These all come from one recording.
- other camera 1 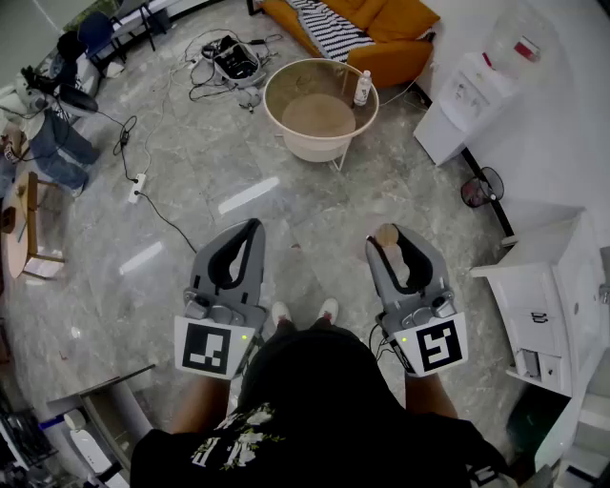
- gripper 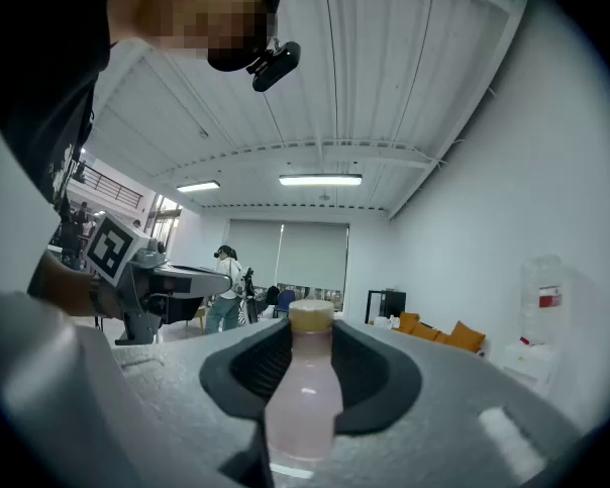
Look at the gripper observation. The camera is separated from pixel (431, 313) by 1.62 metres.
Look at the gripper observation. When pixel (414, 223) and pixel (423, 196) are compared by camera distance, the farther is pixel (414, 223).
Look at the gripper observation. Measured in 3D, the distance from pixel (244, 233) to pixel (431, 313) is 4.76 metres.
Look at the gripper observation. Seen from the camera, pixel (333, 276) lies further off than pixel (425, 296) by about 1.91 metres.
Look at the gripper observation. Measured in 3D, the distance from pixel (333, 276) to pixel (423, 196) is 2.64 metres.
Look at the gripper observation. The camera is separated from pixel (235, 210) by 4.41 metres.
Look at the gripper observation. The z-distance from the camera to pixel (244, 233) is 4.48 metres.
